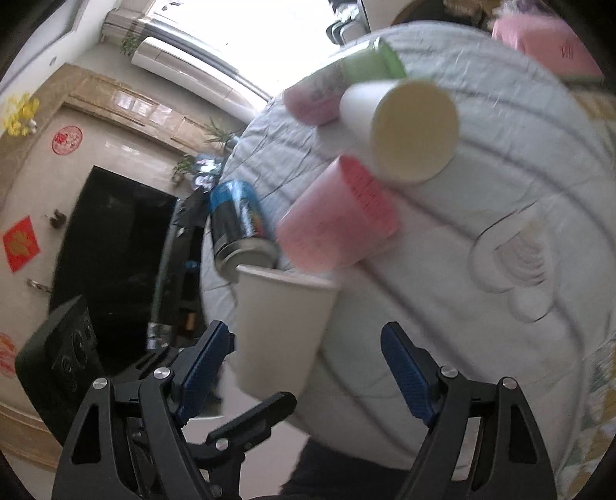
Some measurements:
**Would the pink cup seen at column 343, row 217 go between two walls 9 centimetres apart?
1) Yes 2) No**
1) Yes

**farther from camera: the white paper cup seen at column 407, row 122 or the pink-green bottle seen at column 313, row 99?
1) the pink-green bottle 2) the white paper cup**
1) the pink-green bottle

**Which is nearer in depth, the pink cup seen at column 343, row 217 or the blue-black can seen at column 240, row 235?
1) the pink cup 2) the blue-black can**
1) the pink cup

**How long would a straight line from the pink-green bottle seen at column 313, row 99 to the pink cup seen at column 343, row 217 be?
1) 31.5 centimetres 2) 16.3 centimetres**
2) 16.3 centimetres

